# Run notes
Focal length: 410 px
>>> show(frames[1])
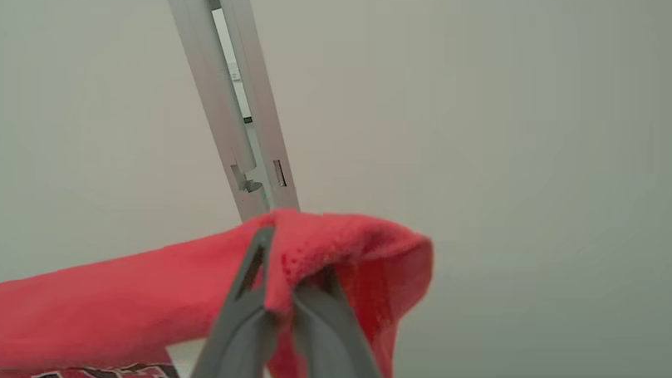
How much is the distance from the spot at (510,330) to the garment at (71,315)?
Just about 52.6 centimetres.
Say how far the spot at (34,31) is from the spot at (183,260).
Straight line: 44.6 centimetres.
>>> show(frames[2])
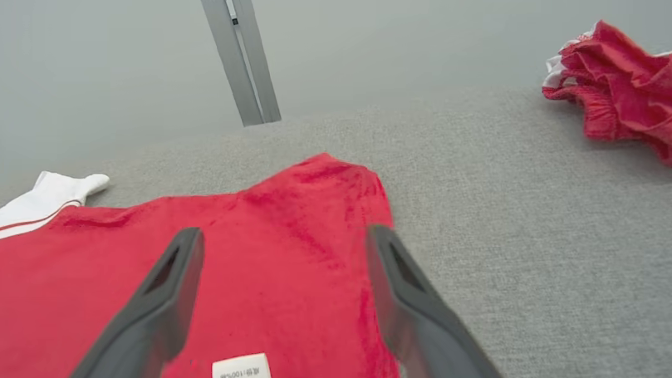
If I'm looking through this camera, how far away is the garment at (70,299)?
About 24.9 centimetres.
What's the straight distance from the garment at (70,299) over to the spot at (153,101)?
roughly 57.6 centimetres
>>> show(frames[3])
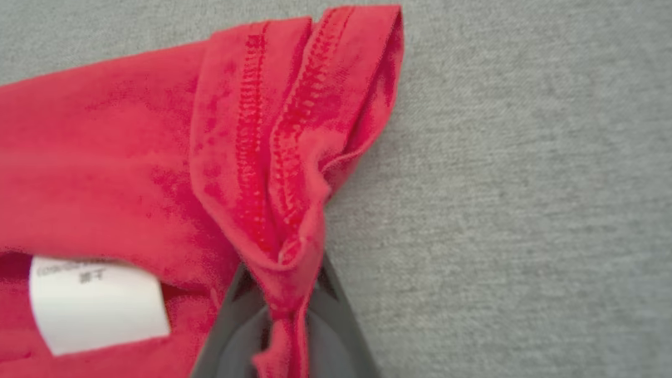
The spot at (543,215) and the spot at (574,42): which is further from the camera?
The spot at (574,42) is farther.
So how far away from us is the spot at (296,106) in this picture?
Looks like 10.4 centimetres.
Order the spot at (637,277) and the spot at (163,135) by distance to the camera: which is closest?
Going with the spot at (637,277).
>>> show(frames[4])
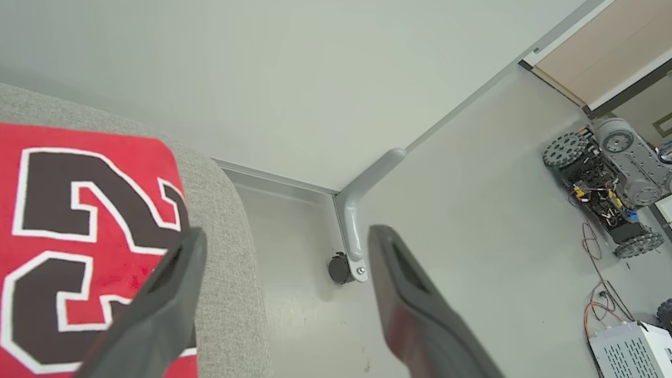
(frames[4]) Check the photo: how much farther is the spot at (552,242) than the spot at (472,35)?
Around 113.9 centimetres, I think.
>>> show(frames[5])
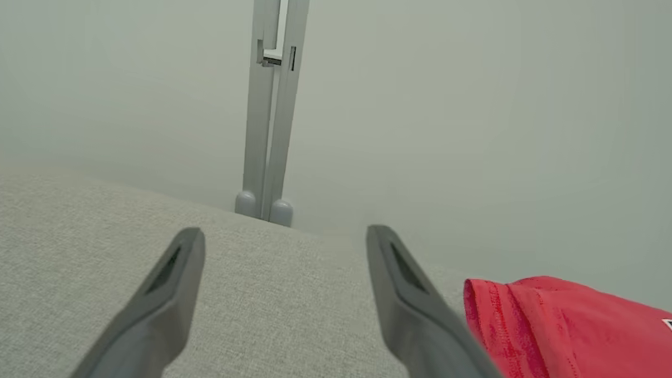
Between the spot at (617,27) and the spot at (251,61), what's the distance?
Roughly 47.9 centimetres.
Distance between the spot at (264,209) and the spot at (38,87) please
It's about 50.2 centimetres.
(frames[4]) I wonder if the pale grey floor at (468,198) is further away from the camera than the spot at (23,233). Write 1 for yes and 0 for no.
1
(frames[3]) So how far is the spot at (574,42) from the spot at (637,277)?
7.1 centimetres
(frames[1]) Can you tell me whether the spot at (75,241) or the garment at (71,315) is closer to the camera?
The garment at (71,315), I think.
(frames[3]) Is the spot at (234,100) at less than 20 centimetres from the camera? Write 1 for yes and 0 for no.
1
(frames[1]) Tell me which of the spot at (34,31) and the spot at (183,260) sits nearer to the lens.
The spot at (183,260) is closer to the camera.
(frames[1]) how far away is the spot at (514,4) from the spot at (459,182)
roughly 17.3 centimetres
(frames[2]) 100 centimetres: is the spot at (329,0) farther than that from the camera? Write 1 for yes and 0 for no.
0
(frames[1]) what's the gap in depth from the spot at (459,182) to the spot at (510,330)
Roughly 7.7 centimetres.
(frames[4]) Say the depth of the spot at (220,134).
It's 65.8 centimetres away.
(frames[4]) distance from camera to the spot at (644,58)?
The depth is 335.7 centimetres.
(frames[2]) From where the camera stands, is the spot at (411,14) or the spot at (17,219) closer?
The spot at (17,219) is closer.
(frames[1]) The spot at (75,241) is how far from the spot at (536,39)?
About 60.2 centimetres.
